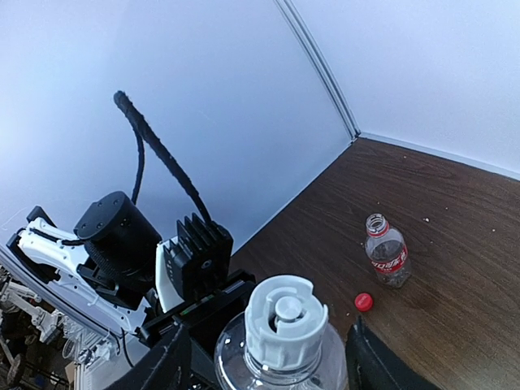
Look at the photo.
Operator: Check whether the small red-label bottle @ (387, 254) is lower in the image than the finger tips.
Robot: No.
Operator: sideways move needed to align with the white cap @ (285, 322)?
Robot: 0.006 metres right.
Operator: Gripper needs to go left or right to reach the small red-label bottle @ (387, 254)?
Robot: Right.
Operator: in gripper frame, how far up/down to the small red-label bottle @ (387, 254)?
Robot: 0.140 metres down.
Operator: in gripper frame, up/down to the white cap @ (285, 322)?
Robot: 0.007 metres up.
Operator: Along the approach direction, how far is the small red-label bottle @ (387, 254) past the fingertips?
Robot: 0.236 metres.
